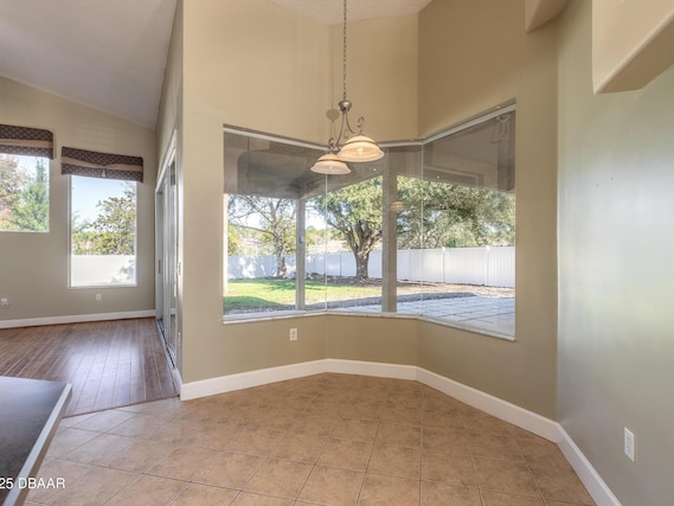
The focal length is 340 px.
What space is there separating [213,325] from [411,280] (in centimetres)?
198

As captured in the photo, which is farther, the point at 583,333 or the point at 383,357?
the point at 383,357

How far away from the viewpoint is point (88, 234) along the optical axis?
20.4ft

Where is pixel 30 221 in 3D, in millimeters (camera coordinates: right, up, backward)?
(-5008, 523, -5776)

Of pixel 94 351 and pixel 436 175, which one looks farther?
pixel 94 351

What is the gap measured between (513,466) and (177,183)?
3611 millimetres

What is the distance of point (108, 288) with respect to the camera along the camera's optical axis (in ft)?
20.9

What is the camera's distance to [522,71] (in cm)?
248

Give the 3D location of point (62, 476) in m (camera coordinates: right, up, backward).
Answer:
(-1.55, -1.26, -1.98)

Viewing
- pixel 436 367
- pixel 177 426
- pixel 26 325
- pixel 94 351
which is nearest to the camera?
pixel 177 426

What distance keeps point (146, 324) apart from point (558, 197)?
21.2 feet

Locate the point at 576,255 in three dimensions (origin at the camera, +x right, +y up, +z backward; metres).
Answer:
(1.46, -0.01, -2.02)

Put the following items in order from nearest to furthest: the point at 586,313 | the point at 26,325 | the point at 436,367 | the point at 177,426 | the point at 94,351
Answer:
the point at 586,313, the point at 177,426, the point at 436,367, the point at 94,351, the point at 26,325

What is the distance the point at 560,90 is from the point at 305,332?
2996 millimetres

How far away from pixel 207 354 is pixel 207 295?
0.53 meters

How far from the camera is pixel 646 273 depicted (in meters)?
1.39

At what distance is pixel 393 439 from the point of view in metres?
2.34

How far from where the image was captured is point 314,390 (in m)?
3.19

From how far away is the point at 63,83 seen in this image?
5.53m

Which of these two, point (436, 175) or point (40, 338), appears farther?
point (40, 338)

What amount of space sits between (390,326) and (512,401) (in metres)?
1.31

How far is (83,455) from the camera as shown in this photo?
2181 mm

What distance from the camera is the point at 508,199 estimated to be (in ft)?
8.76
